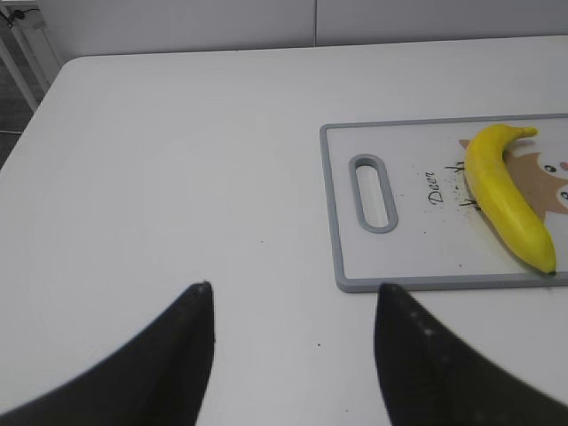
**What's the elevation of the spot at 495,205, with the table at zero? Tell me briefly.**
The spot at 495,205 is 3.6 centimeters above the table.

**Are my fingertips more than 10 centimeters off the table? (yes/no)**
yes

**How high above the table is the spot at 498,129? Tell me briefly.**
Relative to the table, the height of the spot at 498,129 is 3.2 centimeters.

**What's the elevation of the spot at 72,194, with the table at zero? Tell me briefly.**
Measured up from the table, the spot at 72,194 is at 0.0 centimeters.

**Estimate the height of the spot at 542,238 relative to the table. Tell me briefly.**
Measured up from the table, the spot at 542,238 is at 3.6 centimeters.

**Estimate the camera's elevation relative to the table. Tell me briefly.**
The camera is 35.1 centimeters above the table.

